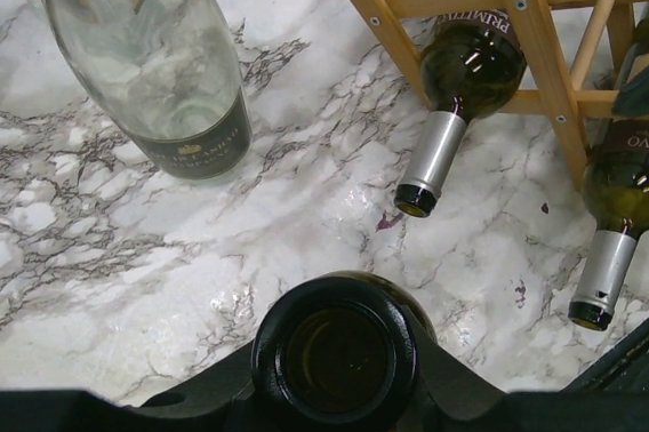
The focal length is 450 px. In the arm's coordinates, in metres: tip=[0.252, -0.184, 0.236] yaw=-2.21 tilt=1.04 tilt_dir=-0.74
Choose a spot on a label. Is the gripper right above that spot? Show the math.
Label: at (203, 156)
Where the gripper would land: (349, 316)
Gap right in the picture ≈ -0.079 m
Gap up in the picture ≈ 0.107 m
Picture right, in the arm's axes = (cos(yaw), sin(yaw)) = (cos(-2.21), sin(-2.21)) = (-0.597, -0.803)
Picture up, in the arm's axes = (-sin(yaw), cos(yaw)) = (0.803, -0.597)
Move = gap right × picture right + gap up × picture up = -0.079 × (-0.597, -0.803) + 0.107 × (0.803, -0.597) = (0.133, 0.000) m
Goal = tip + move = (0.252, -0.184) + (0.133, 0.000) = (0.385, -0.184) m
Distance to move = √(0.133² + 0.000²) = 0.133 m
Lined up (within 0.02 m)? 0.133 ≥ 0.02, so no
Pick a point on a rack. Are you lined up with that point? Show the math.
Rack: at (560, 98)
Where the gripper would land: (349, 316)
Gap right in the picture ≈ 0.157 m
Gap up in the picture ≈ 0.151 m
Picture right, in the arm's axes = (cos(yaw), sin(yaw)) = (cos(-2.21), sin(-2.21)) = (-0.597, -0.803)
Picture up, in the arm's axes = (-sin(yaw), cos(yaw)) = (0.803, -0.597)
Move = gap right × picture right + gap up × picture up = 0.157 × (-0.597, -0.803) + 0.151 × (0.803, -0.597) = (0.028, -0.216) m
Goal = tip + move = (0.252, -0.184) + (0.028, -0.216) = (0.280, -0.400) m
Distance to move = √(0.028² + (-0.216)²) = 0.218 m
Lined up (within 0.02 m)? 0.218 ≥ 0.02, so no
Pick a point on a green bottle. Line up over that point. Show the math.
Green bottle: at (641, 174)
Where the gripper would land: (349, 316)
Gap right in the picture ≈ 0.217 m
Gap up in the picture ≈ 0.103 m
Picture right, in the arm's axes = (cos(yaw), sin(yaw)) = (cos(-2.21), sin(-2.21)) = (-0.597, -0.803)
Picture up, in the arm's axes = (-sin(yaw), cos(yaw)) = (0.803, -0.597)
Move = gap right × picture right + gap up × picture up = 0.217 × (-0.597, -0.803) + 0.103 × (0.803, -0.597) = (-0.047, -0.236) m
Goal = tip + move = (0.252, -0.184) + (-0.047, -0.236) = (0.205, -0.420) m
Distance to move = √((-0.047)² + (-0.236)²) = 0.241 m
Lined up to begin with (within 0.02 m)? 0.241 ≥ 0.02, so no
